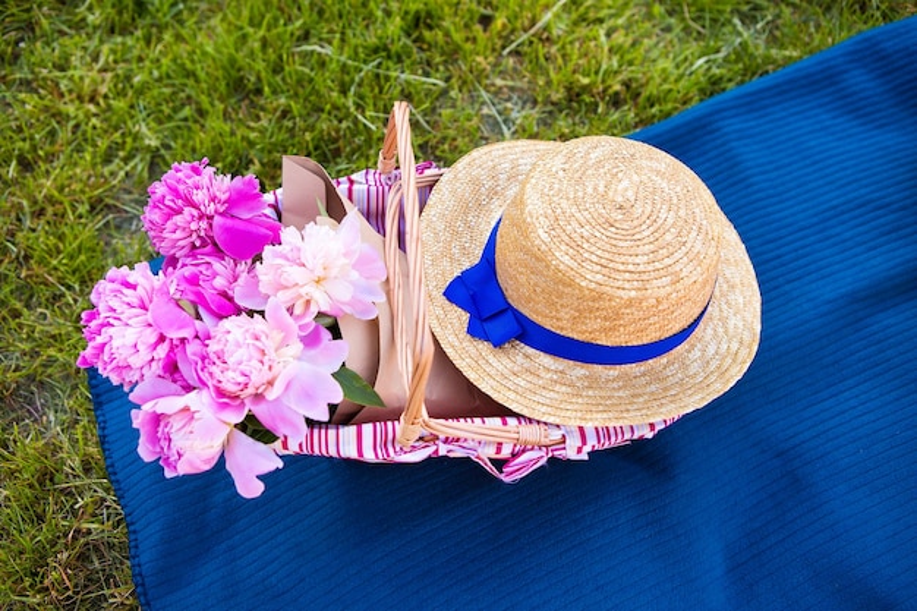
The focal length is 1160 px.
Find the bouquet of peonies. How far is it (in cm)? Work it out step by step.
Pixel: (230, 326)
Endpoints: (186, 472), (268, 194)
Apparent span = sqrt((268 - 186)**2 + (472 - 194)**2) = 290 px
Real span ~ 23.5 cm
Distance from the camera = focal length * real span / apparent span = 1160 * 23.5 / 290 = 94.0 cm
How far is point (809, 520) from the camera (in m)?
1.25
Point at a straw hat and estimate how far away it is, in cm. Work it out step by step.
Pixel: (588, 280)
Endpoints: (421, 219), (755, 347)
Apparent span = sqrt((755 - 421)**2 + (347 - 219)**2) = 358 px
Real span ~ 33.5 cm
Distance from the camera = focal length * real span / apparent span = 1160 * 33.5 / 358 = 108.5 cm
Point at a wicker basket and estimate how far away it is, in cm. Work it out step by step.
Pixel: (419, 355)
Endpoints: (393, 109), (507, 481)
Apparent span = sqrt((507 - 393)**2 + (481 - 109)**2) = 389 px
Real span ~ 35.6 cm
Distance from the camera = focal length * real span / apparent span = 1160 * 35.6 / 389 = 106.2 cm
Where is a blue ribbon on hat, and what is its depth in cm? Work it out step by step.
Pixel: (528, 331)
Endpoints: (446, 287), (654, 358)
Apparent span = sqrt((654 - 446)**2 + (358 - 287)**2) = 220 px
Real span ~ 20.7 cm
Distance from the camera = focal length * real span / apparent span = 1160 * 20.7 / 220 = 109.1 cm
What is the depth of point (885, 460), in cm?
127.5
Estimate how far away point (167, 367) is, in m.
0.94
